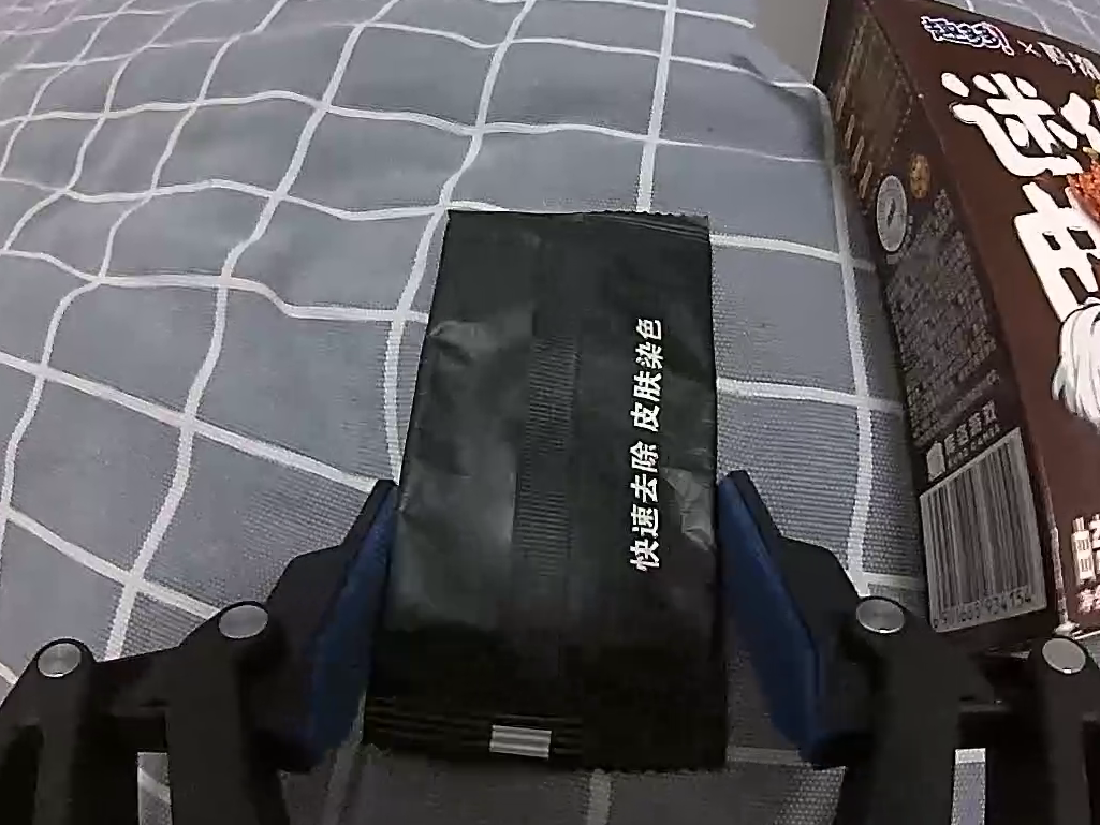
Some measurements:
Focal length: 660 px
lens-to-grey mattress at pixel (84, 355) distance (meters): 0.128
the black plastic wrapper width estimate (meters): 0.054
viewer distance to the black plastic wrapper (meters): 0.098
measured depth of the dark brown box (meters): 0.076
